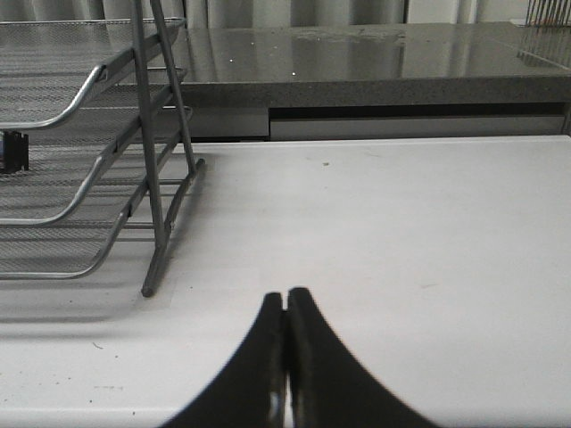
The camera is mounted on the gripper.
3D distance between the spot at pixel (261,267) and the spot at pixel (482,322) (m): 0.190
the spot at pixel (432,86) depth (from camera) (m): 0.635
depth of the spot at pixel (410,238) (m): 0.448
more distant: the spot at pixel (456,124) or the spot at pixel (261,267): spot at pixel (456,124)
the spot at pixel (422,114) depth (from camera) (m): 0.675
